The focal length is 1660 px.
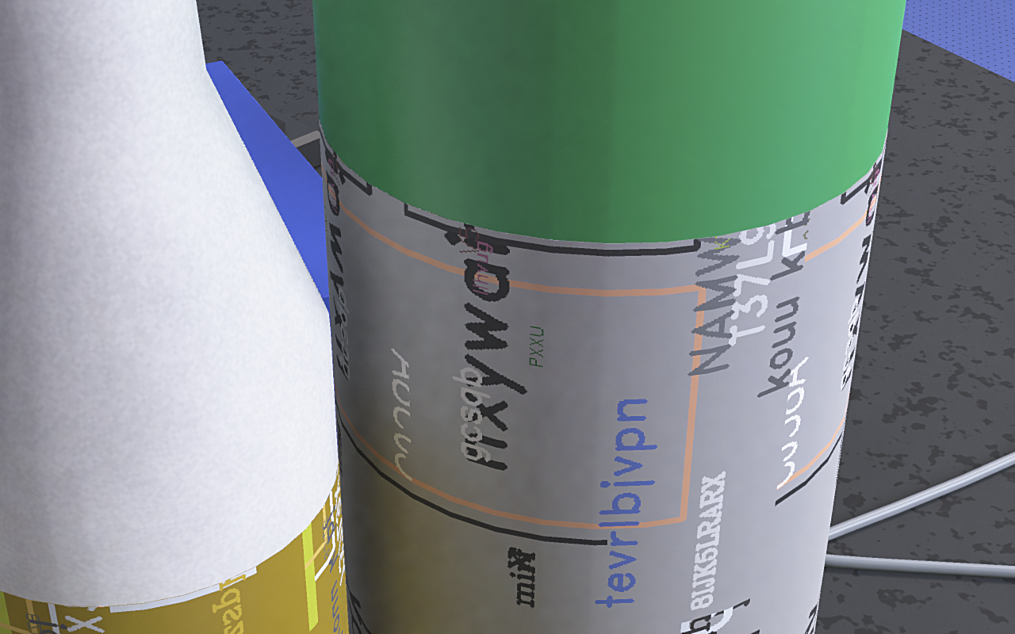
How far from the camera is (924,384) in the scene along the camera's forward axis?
46.7 centimetres

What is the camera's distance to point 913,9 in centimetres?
231.4

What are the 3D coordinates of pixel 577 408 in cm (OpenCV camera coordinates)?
(1.0, 1.3, 23.8)

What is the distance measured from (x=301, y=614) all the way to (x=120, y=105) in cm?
8.2

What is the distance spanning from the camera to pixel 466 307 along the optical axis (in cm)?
23.4

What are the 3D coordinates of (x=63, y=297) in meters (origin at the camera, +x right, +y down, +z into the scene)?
(-0.054, -0.002, 0.203)

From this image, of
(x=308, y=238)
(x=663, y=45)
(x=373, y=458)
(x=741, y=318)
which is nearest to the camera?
(x=663, y=45)

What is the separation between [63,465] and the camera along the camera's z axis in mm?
208

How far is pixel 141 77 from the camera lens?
0.199m

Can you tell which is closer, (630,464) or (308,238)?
(630,464)

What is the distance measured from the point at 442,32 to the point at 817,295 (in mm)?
69

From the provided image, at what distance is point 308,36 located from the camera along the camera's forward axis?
672 mm

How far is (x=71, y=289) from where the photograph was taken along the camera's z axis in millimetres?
203

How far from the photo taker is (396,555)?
0.271 m

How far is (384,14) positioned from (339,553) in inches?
3.26

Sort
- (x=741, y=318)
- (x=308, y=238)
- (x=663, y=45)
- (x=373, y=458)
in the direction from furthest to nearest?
(x=308, y=238)
(x=373, y=458)
(x=741, y=318)
(x=663, y=45)

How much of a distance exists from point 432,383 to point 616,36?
64mm

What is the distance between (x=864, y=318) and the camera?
1.628 ft

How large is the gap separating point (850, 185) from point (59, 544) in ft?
0.392

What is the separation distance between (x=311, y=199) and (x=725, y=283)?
184mm

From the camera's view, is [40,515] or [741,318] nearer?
[40,515]

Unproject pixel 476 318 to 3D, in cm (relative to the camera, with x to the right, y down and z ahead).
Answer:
(-0.4, 0.0, 23.4)
